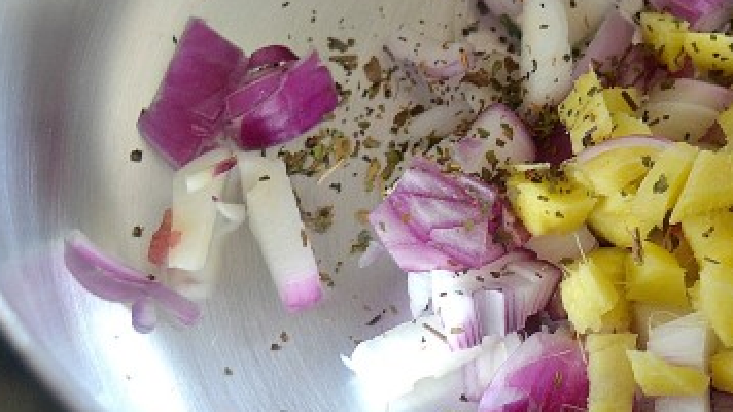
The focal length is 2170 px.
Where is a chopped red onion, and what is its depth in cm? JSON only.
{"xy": [281, 231], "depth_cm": 26.6}
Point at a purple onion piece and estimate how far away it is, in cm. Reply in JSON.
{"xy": [192, 93], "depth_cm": 27.5}
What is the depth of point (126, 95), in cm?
27.8
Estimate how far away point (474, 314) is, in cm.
25.9
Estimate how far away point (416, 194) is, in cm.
26.5
